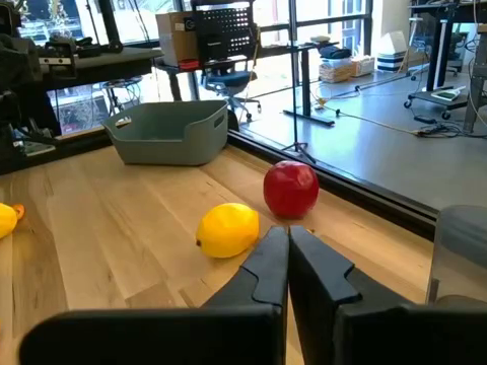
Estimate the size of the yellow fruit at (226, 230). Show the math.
Physical size ~ 6.0 cm
Edges: (197, 230), (258, 230)
Size in pixels = 258 - 197 = 61 px
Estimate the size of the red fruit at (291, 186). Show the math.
Physical size ~ 6.6 cm
Edges: (291, 161), (291, 218)
Size in pixels = 218 - 161 = 57 px
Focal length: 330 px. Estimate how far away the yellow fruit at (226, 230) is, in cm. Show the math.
Depth = focal length * physical size / size in pixels = 330 * 6.0 / 61 = 32.5 cm
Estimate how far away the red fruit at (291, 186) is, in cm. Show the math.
Depth = focal length * physical size / size in pixels = 330 * 6.6 / 57 = 38.2 cm
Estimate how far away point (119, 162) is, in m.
0.607
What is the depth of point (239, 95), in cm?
396.4
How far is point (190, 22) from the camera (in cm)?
236.0
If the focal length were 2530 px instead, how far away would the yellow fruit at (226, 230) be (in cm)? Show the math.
Depth = focal length * physical size / size in pixels = 2530 * 6.0 / 61 = 248.9 cm
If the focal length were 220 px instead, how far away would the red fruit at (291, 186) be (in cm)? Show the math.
Depth = focal length * physical size / size in pixels = 220 * 6.6 / 57 = 25.5 cm
